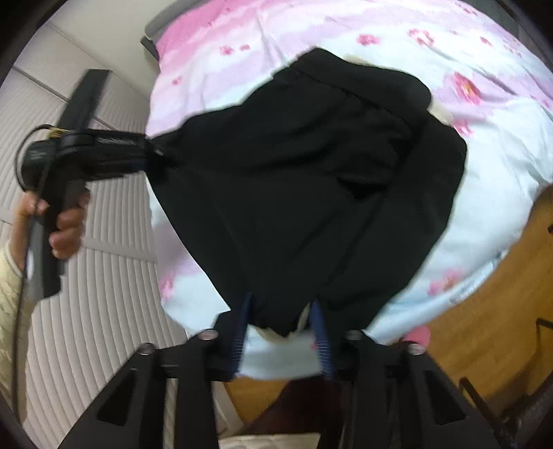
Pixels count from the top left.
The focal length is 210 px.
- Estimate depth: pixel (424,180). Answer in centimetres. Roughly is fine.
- 15 centimetres
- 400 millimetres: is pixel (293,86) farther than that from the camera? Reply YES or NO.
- NO
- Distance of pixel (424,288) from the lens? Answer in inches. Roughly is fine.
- 8 inches
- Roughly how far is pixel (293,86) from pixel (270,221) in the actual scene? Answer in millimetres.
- 155 millimetres
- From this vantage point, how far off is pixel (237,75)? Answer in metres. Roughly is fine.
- 0.40 metres
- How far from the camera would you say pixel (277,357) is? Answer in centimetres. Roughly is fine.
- 24 centimetres
